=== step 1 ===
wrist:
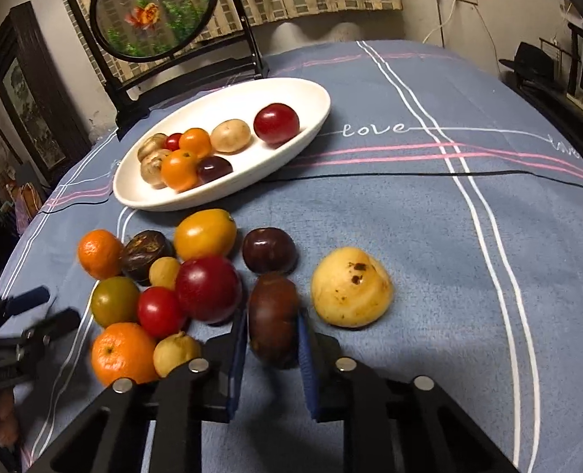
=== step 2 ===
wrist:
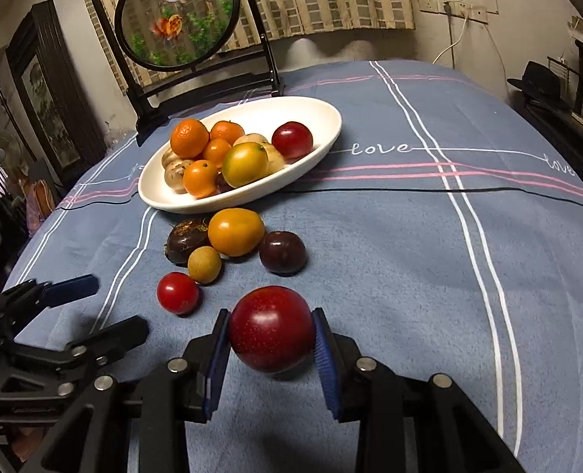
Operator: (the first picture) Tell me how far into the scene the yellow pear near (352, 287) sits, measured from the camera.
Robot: 10.6 centimetres
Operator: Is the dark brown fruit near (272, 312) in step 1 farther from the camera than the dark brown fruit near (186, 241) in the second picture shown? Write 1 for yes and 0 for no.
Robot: 0
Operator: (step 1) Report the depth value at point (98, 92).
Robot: 102.1 centimetres
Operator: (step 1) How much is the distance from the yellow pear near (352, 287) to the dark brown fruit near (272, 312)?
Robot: 3.5 centimetres
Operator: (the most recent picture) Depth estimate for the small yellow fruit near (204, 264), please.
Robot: 17.6 centimetres
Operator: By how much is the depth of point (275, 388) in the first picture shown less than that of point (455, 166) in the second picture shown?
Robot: 9.5 centimetres
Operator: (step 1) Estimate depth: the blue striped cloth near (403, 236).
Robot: 14.8 centimetres
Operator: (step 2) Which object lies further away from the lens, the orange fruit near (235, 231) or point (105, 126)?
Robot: point (105, 126)
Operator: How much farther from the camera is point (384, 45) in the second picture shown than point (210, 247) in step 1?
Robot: 67.4 centimetres
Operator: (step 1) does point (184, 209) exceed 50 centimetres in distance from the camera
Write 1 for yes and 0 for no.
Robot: 0
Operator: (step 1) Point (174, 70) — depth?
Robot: 98.1 centimetres
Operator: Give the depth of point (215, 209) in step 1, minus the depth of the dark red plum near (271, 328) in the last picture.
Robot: 6.7 centimetres
